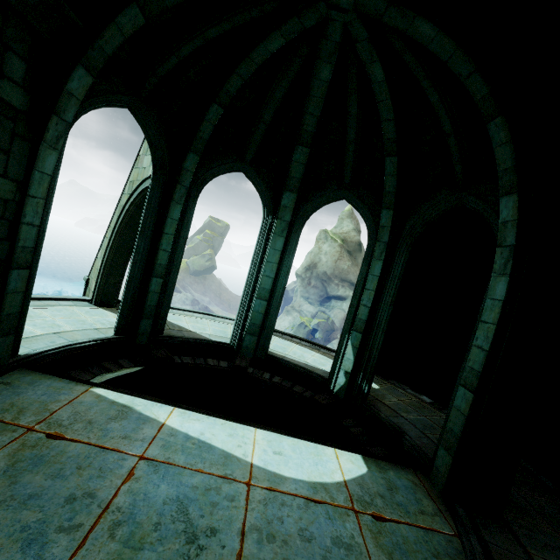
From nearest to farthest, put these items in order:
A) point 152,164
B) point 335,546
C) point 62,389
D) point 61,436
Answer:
point 335,546 < point 61,436 < point 62,389 < point 152,164

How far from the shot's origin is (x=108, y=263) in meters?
9.63

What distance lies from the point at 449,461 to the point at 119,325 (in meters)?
8.11

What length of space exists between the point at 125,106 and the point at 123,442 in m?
6.69

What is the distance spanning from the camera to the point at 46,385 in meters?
5.04

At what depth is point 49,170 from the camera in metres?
4.77

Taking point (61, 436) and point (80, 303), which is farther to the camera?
point (80, 303)

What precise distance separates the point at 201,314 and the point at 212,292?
6257cm

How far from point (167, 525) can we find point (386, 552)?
110 inches

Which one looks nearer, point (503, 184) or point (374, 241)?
point (503, 184)

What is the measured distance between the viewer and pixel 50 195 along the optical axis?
17.4 ft

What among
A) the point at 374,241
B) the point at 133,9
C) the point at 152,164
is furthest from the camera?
the point at 374,241

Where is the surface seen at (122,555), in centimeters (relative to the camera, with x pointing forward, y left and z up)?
(280, 157, -276)

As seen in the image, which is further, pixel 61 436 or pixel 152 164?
pixel 152 164

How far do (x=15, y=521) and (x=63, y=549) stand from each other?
0.61 m

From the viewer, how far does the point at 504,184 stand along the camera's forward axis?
16.0 feet

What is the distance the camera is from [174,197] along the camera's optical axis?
7.50 m

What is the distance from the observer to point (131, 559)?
110 inches

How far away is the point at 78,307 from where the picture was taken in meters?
9.21

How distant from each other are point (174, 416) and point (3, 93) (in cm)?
556

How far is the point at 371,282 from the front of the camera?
787 centimetres

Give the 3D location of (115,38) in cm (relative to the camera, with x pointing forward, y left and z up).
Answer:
(459, 270, 395)

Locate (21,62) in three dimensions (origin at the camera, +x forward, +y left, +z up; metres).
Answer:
(3.96, 3.66, 3.07)
